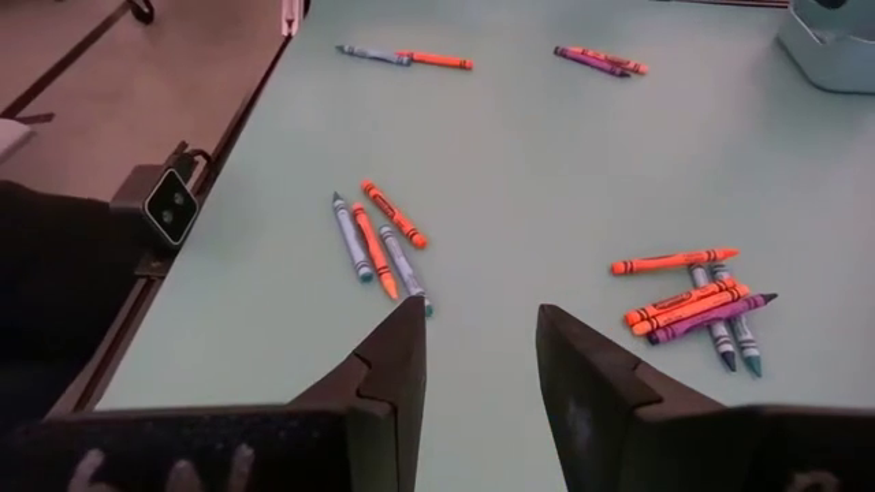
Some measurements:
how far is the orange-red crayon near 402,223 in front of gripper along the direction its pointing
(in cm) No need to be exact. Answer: about 23 cm
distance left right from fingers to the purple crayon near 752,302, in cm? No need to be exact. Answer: right by 19 cm
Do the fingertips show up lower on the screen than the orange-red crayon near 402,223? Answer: yes
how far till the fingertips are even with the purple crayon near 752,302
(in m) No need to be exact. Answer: about 0.16 m
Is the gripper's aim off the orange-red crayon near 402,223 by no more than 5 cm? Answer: no
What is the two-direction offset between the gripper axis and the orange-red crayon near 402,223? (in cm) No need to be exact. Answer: left by 4 cm, then down by 5 cm
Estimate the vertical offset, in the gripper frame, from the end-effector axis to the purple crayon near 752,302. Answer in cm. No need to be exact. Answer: down by 8 cm
